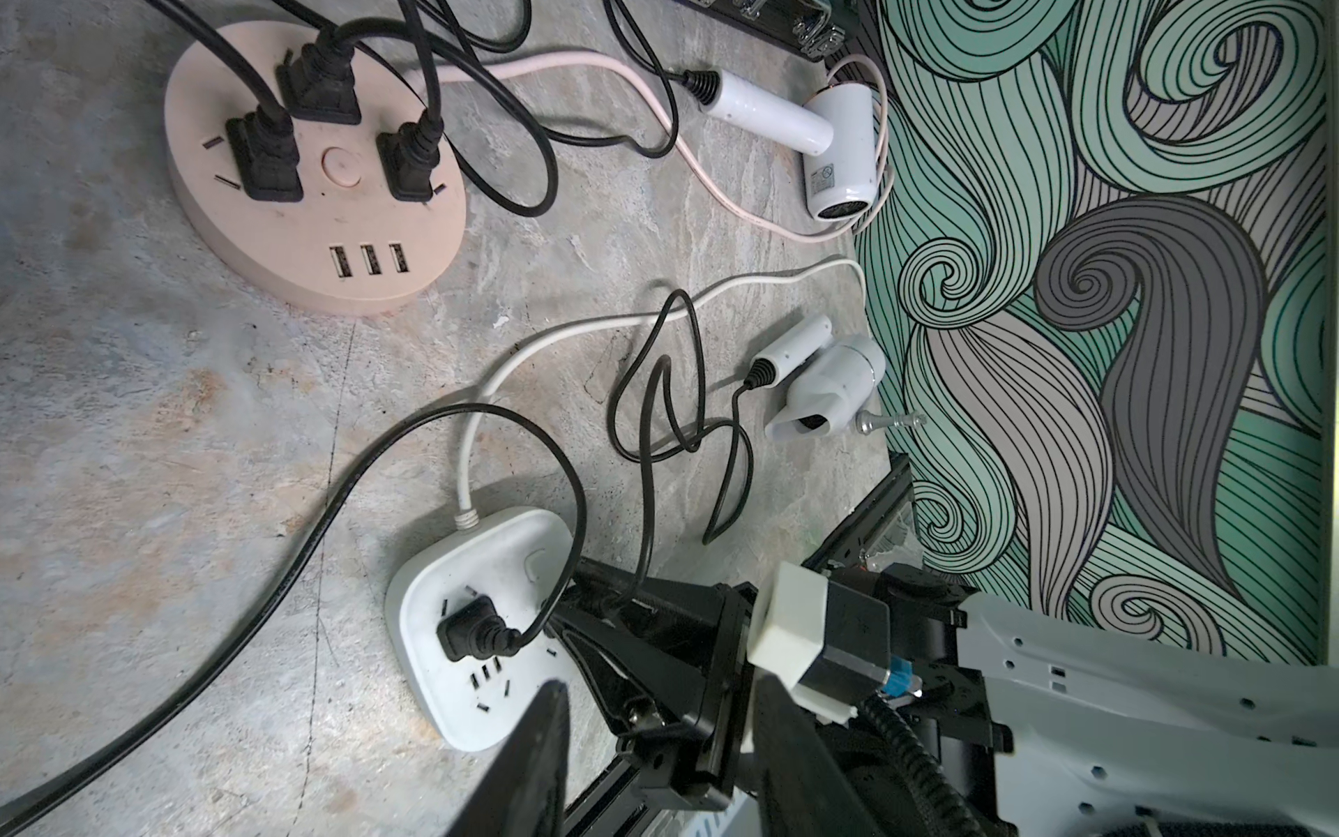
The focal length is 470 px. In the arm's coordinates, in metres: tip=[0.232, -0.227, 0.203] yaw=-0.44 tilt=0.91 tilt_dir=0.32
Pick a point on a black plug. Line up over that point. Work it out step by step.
Black plug: pixel (411, 155)
Going straight down, the gripper lands at: (413, 575)
Error right in the picture ≈ -0.018 m
Error up in the picture ≈ 0.172 m
Picture right, in the arm's axes = (cos(yaw), sin(yaw)) = (cos(-0.44), sin(-0.44)) = (0.905, -0.426)
Picture up, in the arm's axes = (-sin(yaw), cos(yaw)) = (0.426, 0.905)
Move = error right × picture right + error up × picture up = -0.018 × (0.905, -0.426) + 0.172 × (0.426, 0.905) = (0.057, 0.163) m
New position = tip + move = (0.232, -0.227) + (0.057, 0.163) = (0.289, -0.064) m
Distance to move = √(0.057² + 0.163²) = 0.173 m
Lined up already (within 0.02 m)? 0.173 ≥ 0.02, so no
